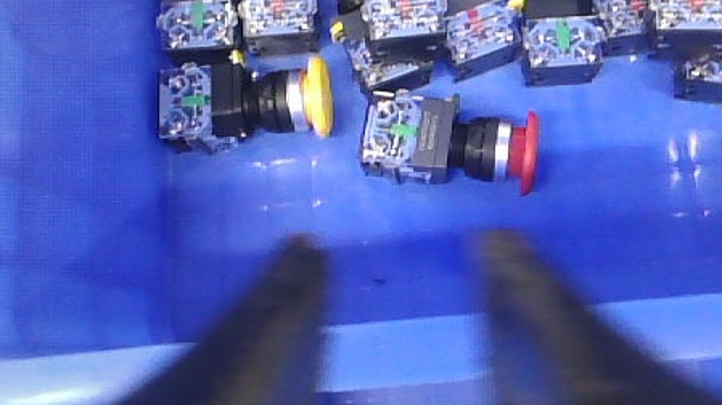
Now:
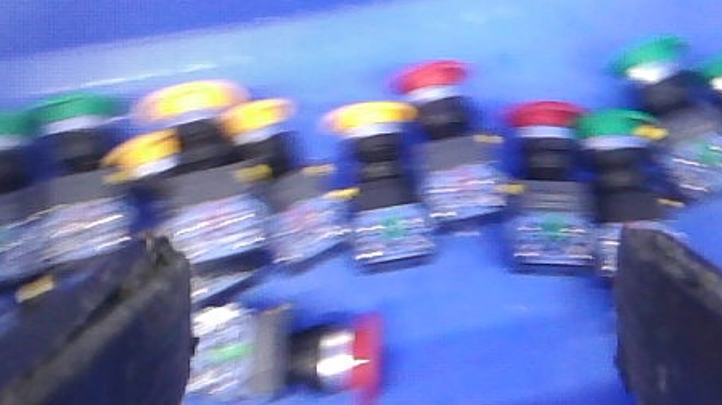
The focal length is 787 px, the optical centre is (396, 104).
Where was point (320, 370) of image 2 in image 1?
[484, 156]
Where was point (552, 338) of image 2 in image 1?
[707, 160]
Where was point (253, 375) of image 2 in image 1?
[422, 150]
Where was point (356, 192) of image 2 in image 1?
[526, 1]
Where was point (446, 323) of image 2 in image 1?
[602, 136]
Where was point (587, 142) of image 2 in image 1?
out of view
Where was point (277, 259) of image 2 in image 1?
[449, 56]
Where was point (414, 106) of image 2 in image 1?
out of view
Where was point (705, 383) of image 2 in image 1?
on the gripper
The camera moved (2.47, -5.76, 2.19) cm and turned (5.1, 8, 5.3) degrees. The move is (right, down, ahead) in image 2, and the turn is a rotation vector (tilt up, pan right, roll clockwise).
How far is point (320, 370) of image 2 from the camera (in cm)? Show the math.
In image 1: (484, 156)
Lens distortion: small
Without the rotation = (484, 156) rotated by (-5.1, -8, -5.3) degrees = (382, 223)
Shift in y = 223 − 370 = -147 px
Pixels from centre = 223 − 104 = 119 px
Depth = (focal length × move down − pixels from centre × move ahead) ÷ shift = (787 × (-5.76) − 119 × 2.19) ÷ (-147) = (-4533.12 − 260.61) ÷ (-147) = -4793.73 ÷ (-147) = 32.6 cm
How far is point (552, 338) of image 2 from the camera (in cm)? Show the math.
In image 1: (707, 160)
Lens distortion: small
Without the rotation = (707, 160) rotated by (-5.1, -8, -5.3) degrees = (595, 204)
Shift in y = 204 − 338 = -134 px
Pixels from centre = 204 − 104 = 100 px
Depth = (focal length × move down − pixels from centre × move ahead) ÷ shift = (787 × (-5.76) − 100 × 2.19) ÷ (-134) = (-4533.12 − 219) ÷ (-134) = -4752.12 ÷ (-134) = 35.5 cm
